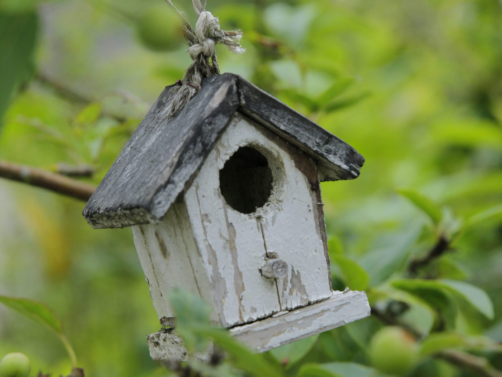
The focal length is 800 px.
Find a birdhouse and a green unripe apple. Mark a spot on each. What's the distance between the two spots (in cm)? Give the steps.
Birdhouse: pixel (232, 214), depth: about 33.1 cm
Green unripe apple: pixel (159, 28), depth: about 39.8 cm
Difference across the image: about 9.8 cm
Depth difference = 39.8 - 33.1 = 6.7 cm
Distance = sqrt(difference across the image^2 + depth difference^2) = sqrt(9.8^2 + 6.7^2) = 11.9 cm
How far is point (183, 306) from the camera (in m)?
0.267
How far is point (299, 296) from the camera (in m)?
0.343
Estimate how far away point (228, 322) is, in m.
0.319
